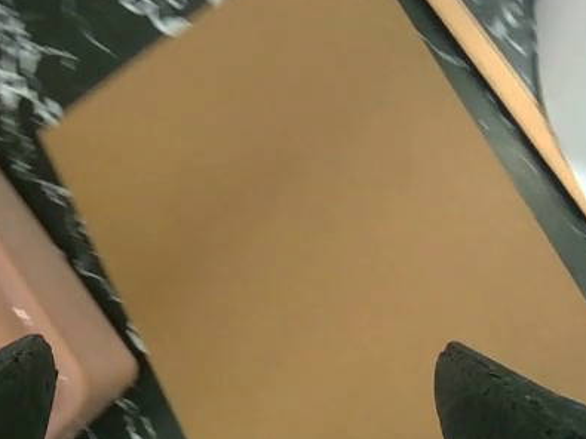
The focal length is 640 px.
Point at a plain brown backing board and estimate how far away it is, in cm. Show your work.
Pixel: (318, 238)
Opposite edges: (155, 366), (492, 156)
Size in the image = √((492 - 155)² + (366 - 156)²) = 397 px
Actual size ≈ 29.8 cm
Distance from the camera = focal length × actual size / size in the image = 640 × 29.8 / 397 = 48.0 cm
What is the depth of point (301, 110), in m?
0.48
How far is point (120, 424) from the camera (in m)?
0.53
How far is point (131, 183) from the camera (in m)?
0.53
